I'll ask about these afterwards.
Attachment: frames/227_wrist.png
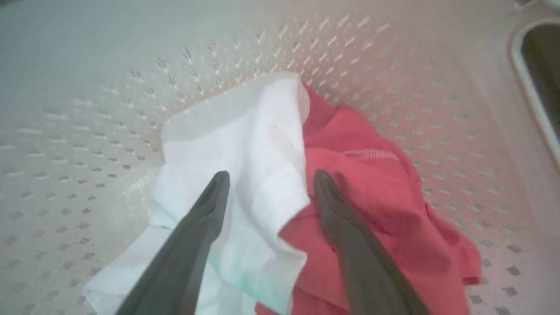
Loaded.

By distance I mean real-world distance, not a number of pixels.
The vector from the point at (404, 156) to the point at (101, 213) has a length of 0.232 m.
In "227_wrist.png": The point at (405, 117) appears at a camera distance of 0.149 m.
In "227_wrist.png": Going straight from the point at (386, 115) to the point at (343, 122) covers 0.039 m.
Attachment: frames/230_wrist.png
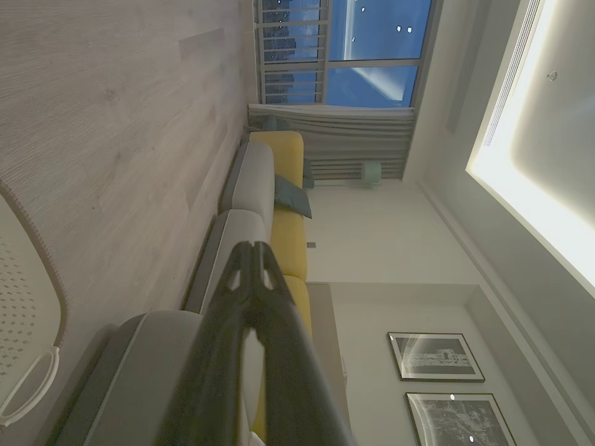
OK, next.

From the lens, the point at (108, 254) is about 0.798 m away.
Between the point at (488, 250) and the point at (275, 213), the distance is 2.075 m.
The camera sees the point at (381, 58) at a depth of 3.763 m.
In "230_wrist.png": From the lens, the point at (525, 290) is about 2.710 m away.
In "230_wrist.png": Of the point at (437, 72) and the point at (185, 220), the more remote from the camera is the point at (437, 72).
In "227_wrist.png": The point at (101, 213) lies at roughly 0.163 m from the camera.
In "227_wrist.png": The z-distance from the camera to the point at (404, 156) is 0.151 m.
